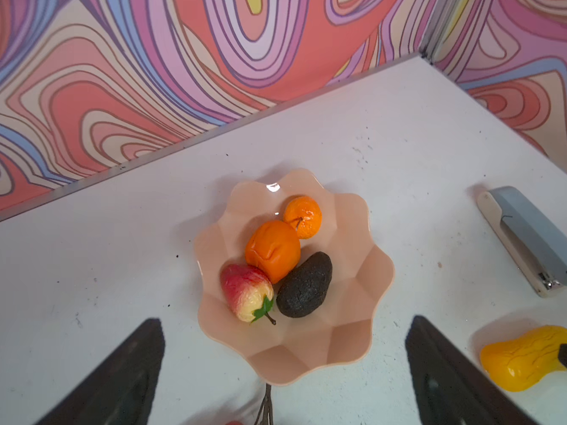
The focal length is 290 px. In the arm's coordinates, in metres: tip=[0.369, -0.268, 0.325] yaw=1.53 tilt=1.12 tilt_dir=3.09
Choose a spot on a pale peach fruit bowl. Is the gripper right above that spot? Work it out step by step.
Pale peach fruit bowl: pixel (311, 358)
Where the gripper would land: (274, 386)
Gap right in the image ≈ 0.042 m
Gap up in the image ≈ 0.025 m
Image right, in the arm's axes = (cos(yaw), sin(yaw)) = (cos(1.53), sin(1.53)) = (0.041, 0.999)
Image up, in the arm's axes = (-sin(yaw), cos(yaw)) = (-0.999, 0.041)
Move = gap right × image right + gap up × image up = 0.042 × (0.041, 0.999) + 0.025 × (-0.999, 0.041) = (-0.023, 0.043) m
New position = tip + move = (0.369, -0.268) + (-0.023, 0.043) = (0.346, -0.225) m
Distance to move = √((-0.023)² + 0.043²) = 0.049 m
Lined up (within 0.02 m)? 0.049 ≥ 0.02, so no
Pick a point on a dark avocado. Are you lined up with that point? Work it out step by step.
Dark avocado: pixel (304, 285)
Where the gripper would land: (274, 386)
Gap right in the image ≈ 0.038 m
Gap up in the image ≈ 0.098 m
Image right, in the arm's axes = (cos(yaw), sin(yaw)) = (cos(1.53), sin(1.53)) = (0.041, 0.999)
Image up, in the arm's axes = (-sin(yaw), cos(yaw)) = (-0.999, 0.041)
Move = gap right × image right + gap up × image up = 0.038 × (0.041, 0.999) + 0.098 × (-0.999, 0.041) = (-0.096, 0.042) m
New position = tip + move = (0.369, -0.268) + (-0.096, 0.042) = (0.273, -0.226) m
Distance to move = √((-0.096)² + 0.042²) = 0.105 m
Lined up (within 0.02 m)? 0.105 ≥ 0.02, so no
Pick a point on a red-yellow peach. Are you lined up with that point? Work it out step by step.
Red-yellow peach: pixel (246, 290)
Where the gripper would land: (274, 386)
Gap right in the image ≈ -0.033 m
Gap up in the image ≈ 0.087 m
Image right, in the arm's axes = (cos(yaw), sin(yaw)) = (cos(1.53), sin(1.53)) = (0.041, 0.999)
Image up, in the arm's axes = (-sin(yaw), cos(yaw)) = (-0.999, 0.041)
Move = gap right × image right + gap up × image up = -0.033 × (0.041, 0.999) + 0.087 × (-0.999, 0.041) = (-0.088, -0.029) m
New position = tip + move = (0.369, -0.268) + (-0.088, -0.029) = (0.281, -0.297) m
Distance to move = √((-0.088)² + (-0.029)²) = 0.093 m
Lined up (within 0.02 m)? 0.093 ≥ 0.02, so no
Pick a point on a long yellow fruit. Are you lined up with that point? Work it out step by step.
Long yellow fruit: pixel (523, 356)
Where the gripper would land: (274, 386)
Gap right in the image ≈ 0.284 m
Gap up in the image ≈ 0.025 m
Image right, in the arm's axes = (cos(yaw), sin(yaw)) = (cos(1.53), sin(1.53)) = (0.041, 0.999)
Image up, in the arm's axes = (-sin(yaw), cos(yaw)) = (-0.999, 0.041)
Move = gap right × image right + gap up × image up = 0.284 × (0.041, 0.999) + 0.025 × (-0.999, 0.041) = (-0.013, 0.285) m
New position = tip + move = (0.369, -0.268) + (-0.013, 0.285) = (0.356, 0.017) m
Distance to move = √((-0.013)² + 0.285²) = 0.285 m
Lined up (within 0.02 m)? 0.285 ≥ 0.02, so no
